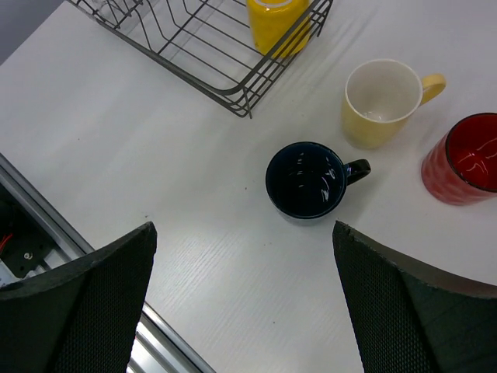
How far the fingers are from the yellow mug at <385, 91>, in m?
0.304
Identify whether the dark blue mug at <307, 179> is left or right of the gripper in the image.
right
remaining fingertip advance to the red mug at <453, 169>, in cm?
13.3
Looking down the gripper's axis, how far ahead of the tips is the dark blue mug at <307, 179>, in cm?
18.8
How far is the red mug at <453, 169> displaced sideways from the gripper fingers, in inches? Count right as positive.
+8.5
